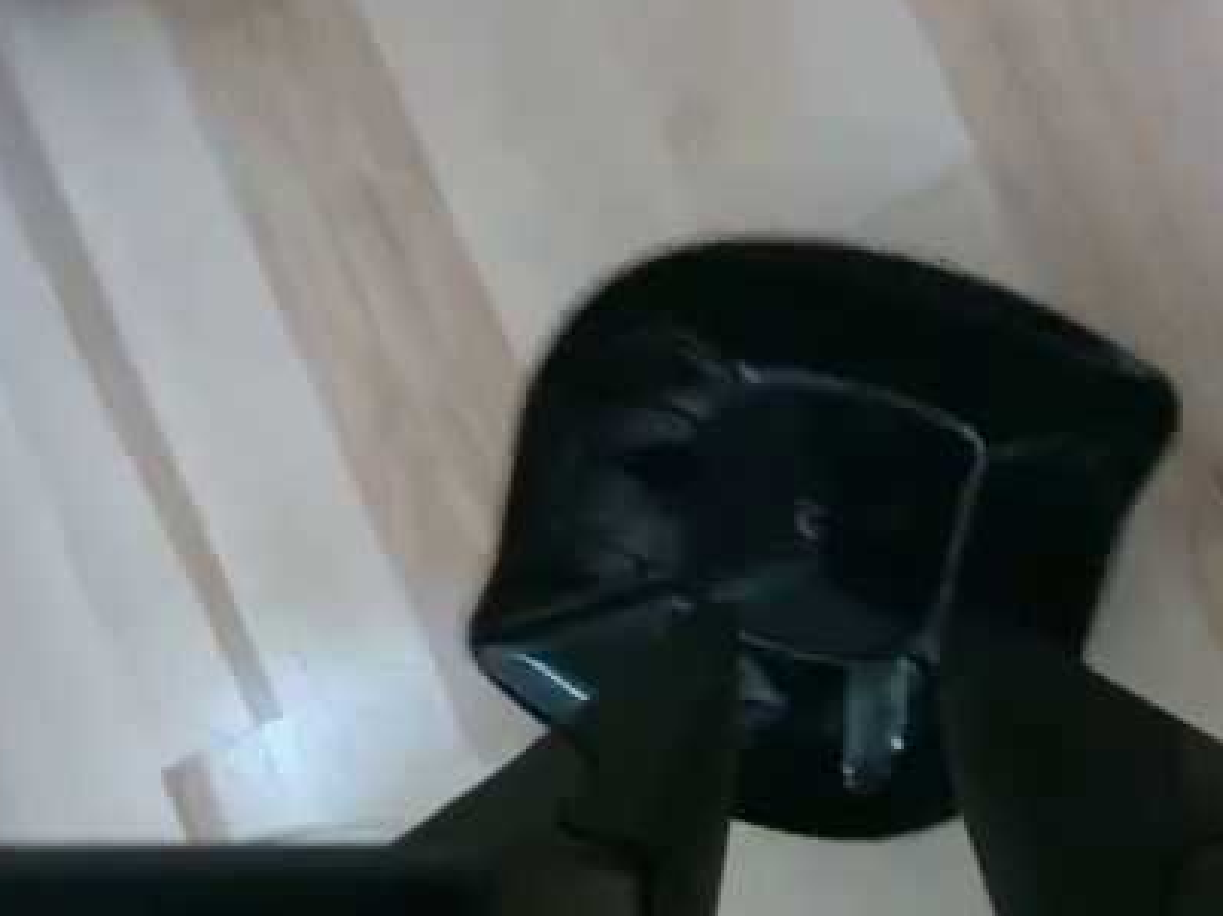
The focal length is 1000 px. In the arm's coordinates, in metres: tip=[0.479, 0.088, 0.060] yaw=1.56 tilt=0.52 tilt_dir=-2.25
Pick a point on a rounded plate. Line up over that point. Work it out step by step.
Rounded plate: at (819, 579)
Where the gripper would land: (901, 610)
Gap right in the image ≈ -0.011 m
Gap up in the image ≈ 0.004 m
Image right, in the arm's axes = (cos(yaw), sin(yaw)) = (cos(1.56), sin(1.56)) = (0.011, 1.000)
Image up, in the arm's axes = (-sin(yaw), cos(yaw)) = (-1.000, 0.011)
Move = gap right * image right + gap up * image up = -0.011 * (0.011, 1.000) + 0.004 * (-1.000, 0.011) = (-0.004, -0.011) m
Target = tip + move = (0.479, 0.088) + (-0.004, -0.011) = (0.475, 0.077) m
Length of the move = sqrt((-0.004)^2 + (-0.011)^2) = 0.012 m
Lined up already (within 0.02 m)? 0.012 < 0.02, so yes
